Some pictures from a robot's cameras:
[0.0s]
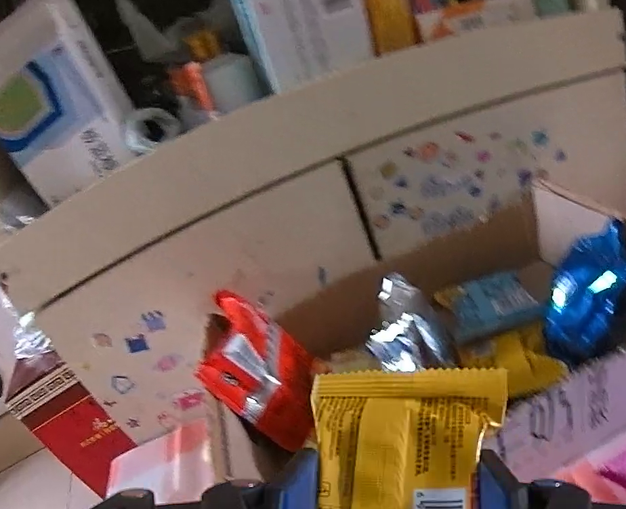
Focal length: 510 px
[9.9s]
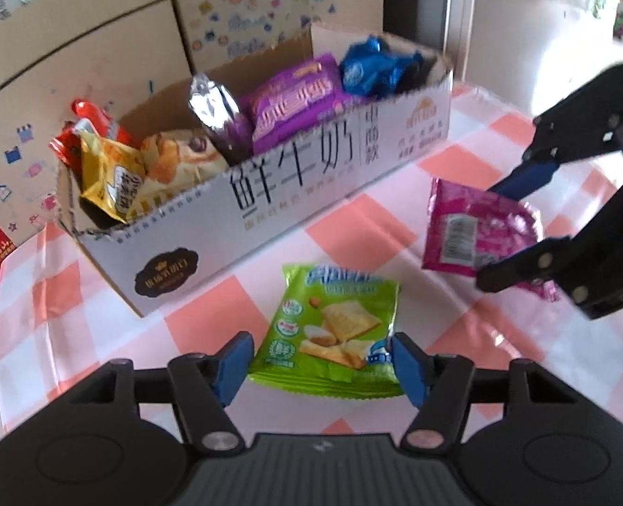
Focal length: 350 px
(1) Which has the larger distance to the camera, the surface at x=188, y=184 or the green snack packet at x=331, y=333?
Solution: the surface at x=188, y=184
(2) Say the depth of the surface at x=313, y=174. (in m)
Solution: 0.209 meters
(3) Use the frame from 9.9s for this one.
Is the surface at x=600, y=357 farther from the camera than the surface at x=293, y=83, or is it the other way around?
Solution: the surface at x=293, y=83
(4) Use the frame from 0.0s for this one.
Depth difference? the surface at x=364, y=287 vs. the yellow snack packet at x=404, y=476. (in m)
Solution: 0.252 meters
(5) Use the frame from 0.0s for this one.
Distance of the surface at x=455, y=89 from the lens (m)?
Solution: 0.347 meters
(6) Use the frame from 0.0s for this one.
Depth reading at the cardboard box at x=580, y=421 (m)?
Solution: 0.219 meters
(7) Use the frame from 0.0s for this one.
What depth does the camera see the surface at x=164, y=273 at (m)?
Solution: 0.358 meters
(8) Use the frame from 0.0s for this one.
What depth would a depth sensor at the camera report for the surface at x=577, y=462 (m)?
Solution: 0.233 meters
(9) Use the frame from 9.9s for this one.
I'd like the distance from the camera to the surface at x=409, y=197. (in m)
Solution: 0.243 meters
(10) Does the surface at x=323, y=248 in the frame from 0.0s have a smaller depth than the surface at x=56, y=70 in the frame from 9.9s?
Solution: no
